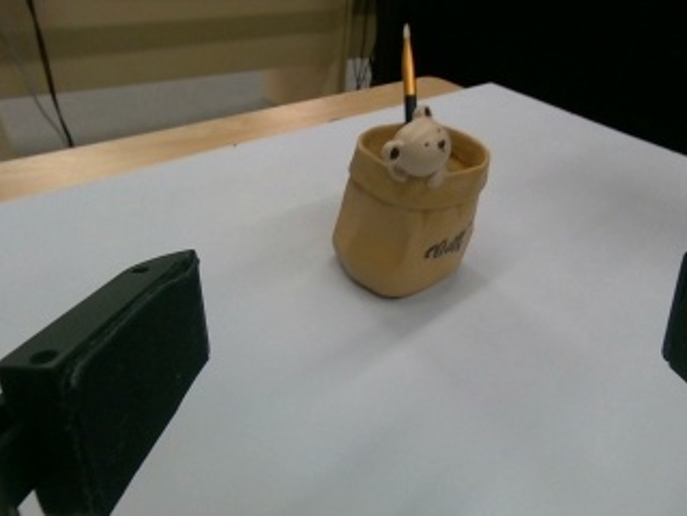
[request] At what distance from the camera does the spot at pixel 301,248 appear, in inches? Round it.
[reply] Roughly 12 in
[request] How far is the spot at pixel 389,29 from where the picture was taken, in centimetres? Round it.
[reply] Roughly 152 cm
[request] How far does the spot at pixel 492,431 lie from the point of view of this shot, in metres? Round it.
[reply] Roughly 0.20 m
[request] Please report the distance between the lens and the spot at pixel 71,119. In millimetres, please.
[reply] Roughly 2021 mm
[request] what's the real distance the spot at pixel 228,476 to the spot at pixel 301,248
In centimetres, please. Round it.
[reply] Roughly 15 cm
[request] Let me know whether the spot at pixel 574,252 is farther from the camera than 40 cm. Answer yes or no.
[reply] No
